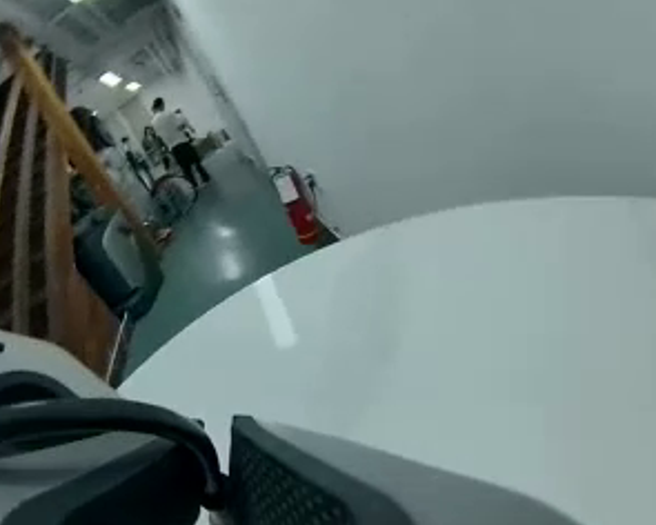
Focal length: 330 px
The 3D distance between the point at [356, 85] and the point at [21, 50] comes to 2.459 m.
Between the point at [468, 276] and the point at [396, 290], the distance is 0.047 m.
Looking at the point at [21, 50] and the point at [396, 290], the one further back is the point at [21, 50].
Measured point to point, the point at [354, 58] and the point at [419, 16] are 0.233 m apart.
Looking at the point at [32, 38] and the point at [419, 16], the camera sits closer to the point at [419, 16].
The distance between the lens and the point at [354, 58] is 0.593 m.
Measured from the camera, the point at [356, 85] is 0.649 m away.
